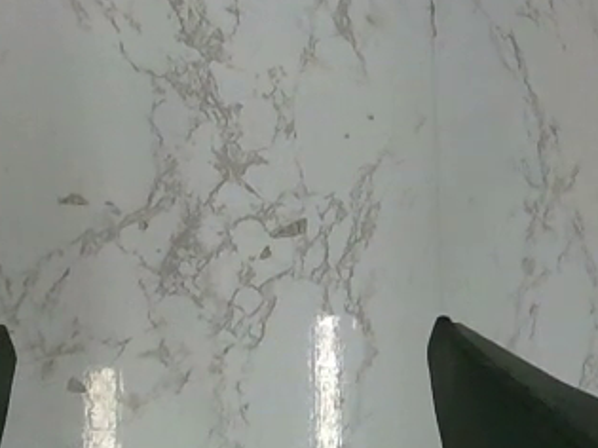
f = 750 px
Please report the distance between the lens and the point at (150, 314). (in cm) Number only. 38
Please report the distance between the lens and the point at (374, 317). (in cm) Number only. 45
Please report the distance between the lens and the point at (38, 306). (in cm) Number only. 35
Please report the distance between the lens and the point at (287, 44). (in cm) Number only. 44
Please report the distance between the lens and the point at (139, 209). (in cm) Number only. 38
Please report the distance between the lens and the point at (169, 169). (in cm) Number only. 39
